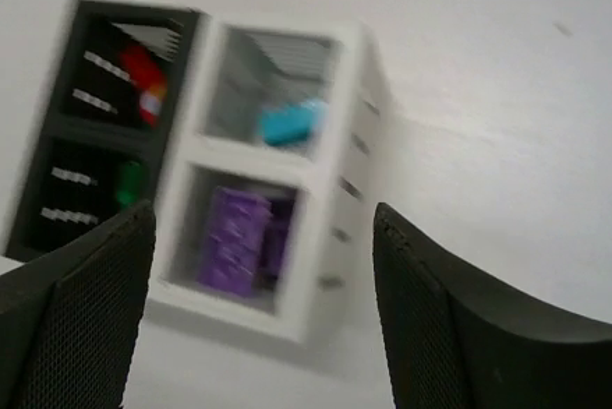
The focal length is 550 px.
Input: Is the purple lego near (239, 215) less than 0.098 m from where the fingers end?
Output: No
